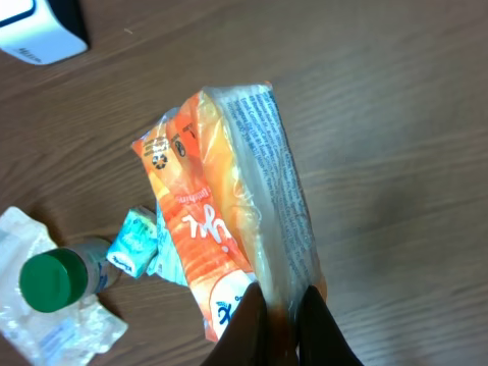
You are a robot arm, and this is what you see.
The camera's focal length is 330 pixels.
Operator: Which direction on screen, down or up, brings the white scanner to the bottle?
(A) down
(B) up
Robot: (A)
Operator: Compared with 3 cm, is the bottle narrower?
(A) Yes
(B) No
Robot: (B)
